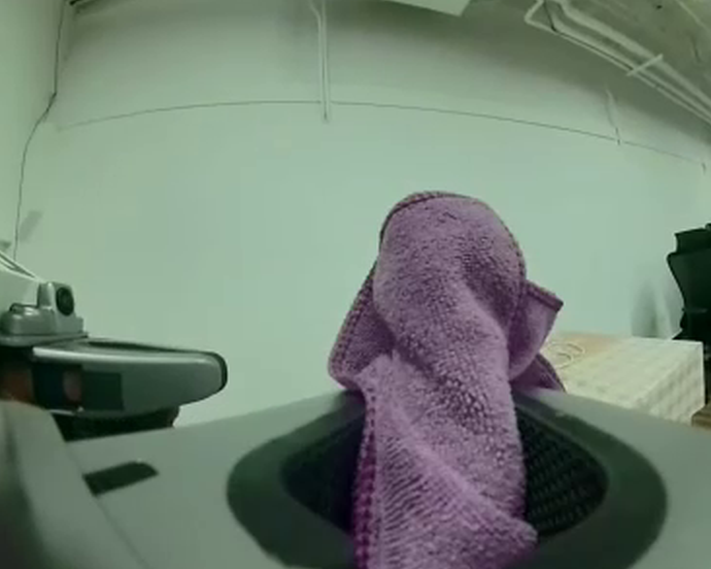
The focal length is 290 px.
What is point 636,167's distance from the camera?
183.5 centimetres

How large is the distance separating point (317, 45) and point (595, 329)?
9.019 feet

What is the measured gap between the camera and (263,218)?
146.1 centimetres

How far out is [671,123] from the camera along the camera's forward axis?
196.3 centimetres

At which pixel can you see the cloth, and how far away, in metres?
[436, 422], 0.071 metres

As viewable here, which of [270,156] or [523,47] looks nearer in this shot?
[270,156]

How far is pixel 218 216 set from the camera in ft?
4.71

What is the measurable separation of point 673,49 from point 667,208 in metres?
2.13

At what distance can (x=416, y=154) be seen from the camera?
1562mm

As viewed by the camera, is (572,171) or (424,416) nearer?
(424,416)

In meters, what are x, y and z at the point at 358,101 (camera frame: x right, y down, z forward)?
(-0.032, -1.039, 1.523)

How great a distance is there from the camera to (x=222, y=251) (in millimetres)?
1433

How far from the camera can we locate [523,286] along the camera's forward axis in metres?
0.09

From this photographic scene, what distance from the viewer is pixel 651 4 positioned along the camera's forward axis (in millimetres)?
1204

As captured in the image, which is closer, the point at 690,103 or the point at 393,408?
the point at 393,408

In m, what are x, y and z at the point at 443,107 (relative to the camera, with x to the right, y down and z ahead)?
(0.507, -1.117, 1.585)

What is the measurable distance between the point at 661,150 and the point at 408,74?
10.260 ft

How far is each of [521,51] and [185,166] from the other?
254.6cm
